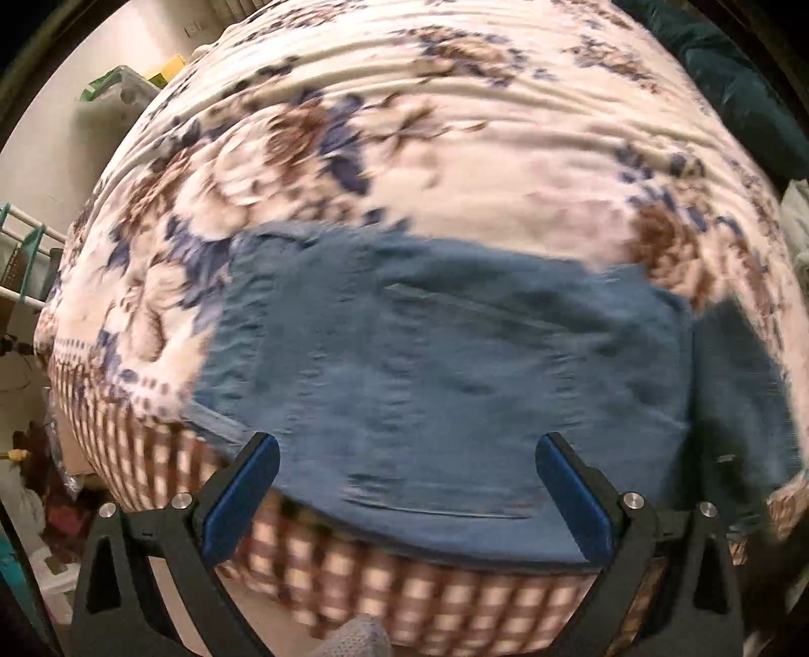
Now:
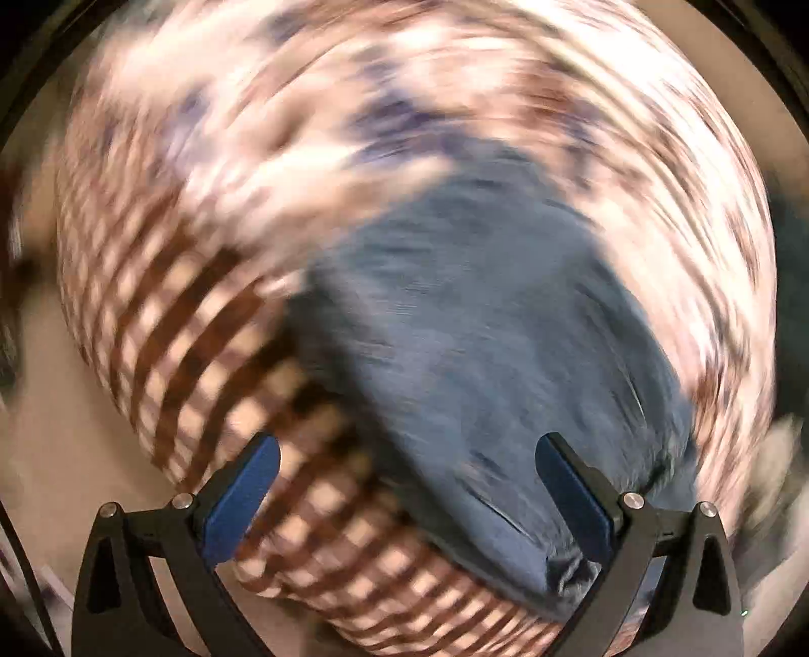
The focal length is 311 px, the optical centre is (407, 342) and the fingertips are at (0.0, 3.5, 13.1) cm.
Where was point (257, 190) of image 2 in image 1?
[162, 384]
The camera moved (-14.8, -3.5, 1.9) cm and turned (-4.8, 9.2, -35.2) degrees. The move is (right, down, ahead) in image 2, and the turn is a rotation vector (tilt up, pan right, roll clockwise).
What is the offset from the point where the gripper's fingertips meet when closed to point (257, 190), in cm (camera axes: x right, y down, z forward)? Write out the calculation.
Same point in image 1: (162, 384)
Lens distortion: too large to triangulate
Depth ≈ 17.3 cm
Right of the camera ≈ -10.1 cm
Down from the camera ≈ -10.2 cm
From the fingertips = (right, down, depth) − fingertips = (-10.1, -10.2, 17.3) − (0.0, 3.5, 13.1) = (-10.1, -13.7, 4.2) cm
Between the fingers? no
